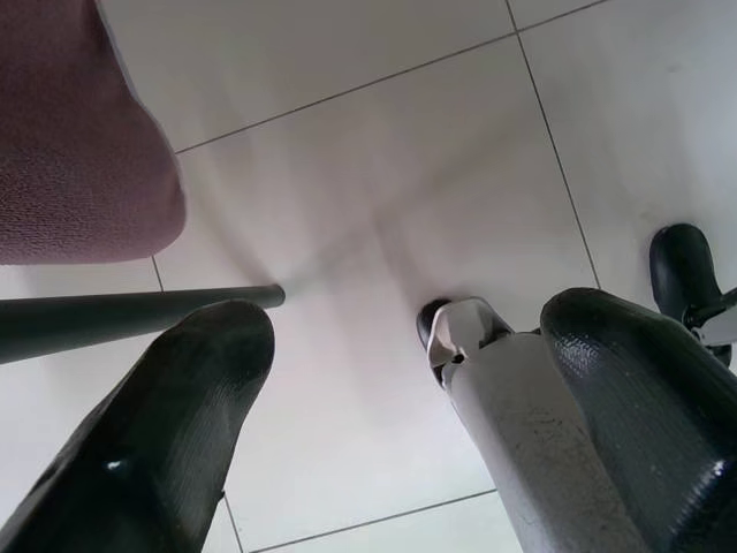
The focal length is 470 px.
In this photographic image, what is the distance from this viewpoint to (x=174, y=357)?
0.071 metres

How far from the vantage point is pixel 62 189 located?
190 mm

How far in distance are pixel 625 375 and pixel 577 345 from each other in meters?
0.015

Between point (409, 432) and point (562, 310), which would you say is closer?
point (562, 310)

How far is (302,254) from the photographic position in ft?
2.088

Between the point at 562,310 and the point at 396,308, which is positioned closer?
the point at 562,310

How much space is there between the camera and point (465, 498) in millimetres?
635

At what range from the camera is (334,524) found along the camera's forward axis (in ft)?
2.157

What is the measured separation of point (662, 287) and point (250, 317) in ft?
2.078

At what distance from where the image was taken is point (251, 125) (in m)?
0.633

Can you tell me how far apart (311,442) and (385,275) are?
25.5 centimetres

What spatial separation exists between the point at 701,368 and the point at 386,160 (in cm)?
58.1

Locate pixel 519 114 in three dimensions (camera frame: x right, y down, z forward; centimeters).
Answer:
(19.2, -21.0, 60.6)

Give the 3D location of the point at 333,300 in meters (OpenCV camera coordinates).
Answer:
(-0.052, 0.032, 0.637)

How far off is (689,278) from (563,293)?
0.591 meters

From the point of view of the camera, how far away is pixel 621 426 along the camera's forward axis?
0.076 meters

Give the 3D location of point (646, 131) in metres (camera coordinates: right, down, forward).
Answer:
(0.352, -0.185, 0.595)

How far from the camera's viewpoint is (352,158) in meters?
0.624

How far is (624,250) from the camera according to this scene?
0.605m

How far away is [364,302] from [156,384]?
56.9cm

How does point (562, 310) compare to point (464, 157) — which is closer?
point (562, 310)
